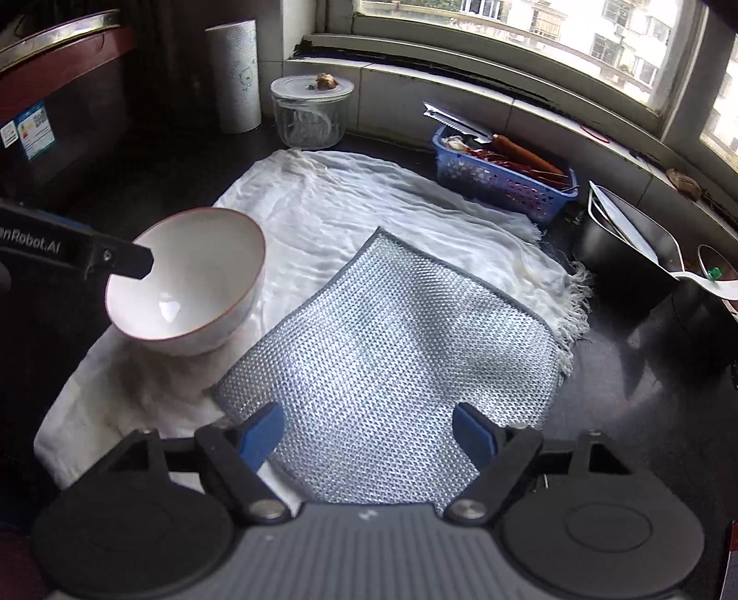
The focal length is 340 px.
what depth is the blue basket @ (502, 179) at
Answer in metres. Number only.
0.313

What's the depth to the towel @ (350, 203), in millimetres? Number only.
332

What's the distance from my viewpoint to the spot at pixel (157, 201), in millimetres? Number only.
328

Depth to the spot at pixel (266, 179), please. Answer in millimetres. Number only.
349

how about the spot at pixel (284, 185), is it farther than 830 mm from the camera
No

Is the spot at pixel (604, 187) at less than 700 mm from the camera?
Yes

